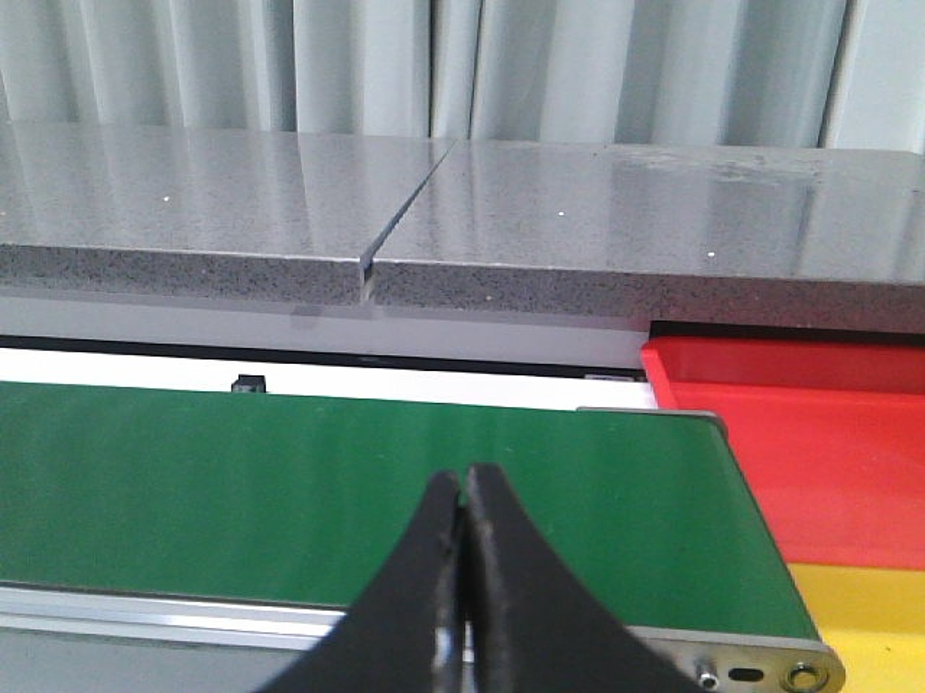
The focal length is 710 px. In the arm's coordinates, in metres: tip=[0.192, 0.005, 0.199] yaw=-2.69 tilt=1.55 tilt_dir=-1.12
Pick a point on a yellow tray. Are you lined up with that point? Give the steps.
Yellow tray: at (869, 609)
Spot straight below the gripper: below the picture
Gap right in the picture: about 0.187 m
Gap up in the picture: about 0.168 m
Picture right, in the arm's axes = (cos(yaw), sin(yaw)) = (cos(-2.69), sin(-2.69)) = (-0.900, -0.436)
Picture up, in the arm's axes = (-sin(yaw), cos(yaw)) = (0.436, -0.900)
Move = gap right * picture right + gap up * picture up = 0.187 * (-0.900, -0.436) + 0.168 * (0.436, -0.900) = (-0.095, -0.233) m
Goal = tip + move = (0.192, 0.005) + (-0.095, -0.233) = (0.097, -0.228) m
Length of the move = sqrt((-0.095)^2 + (-0.233)^2) = 0.252 m
Lined up (within 0.02 m)? 0.252 >= 0.02, so no
